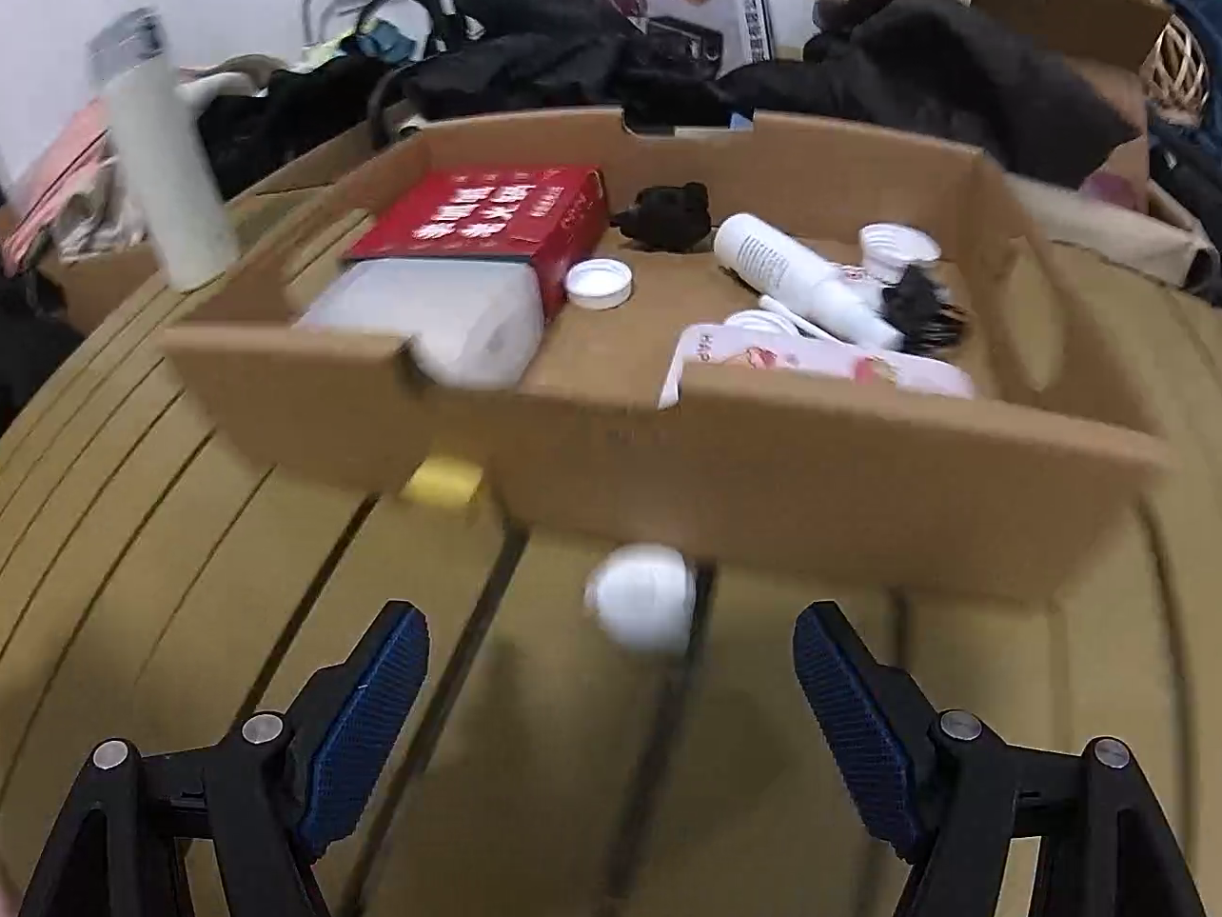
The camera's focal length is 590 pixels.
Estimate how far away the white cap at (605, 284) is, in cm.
26.5
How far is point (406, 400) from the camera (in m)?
0.146
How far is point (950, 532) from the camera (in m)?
0.131
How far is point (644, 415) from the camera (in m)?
0.128
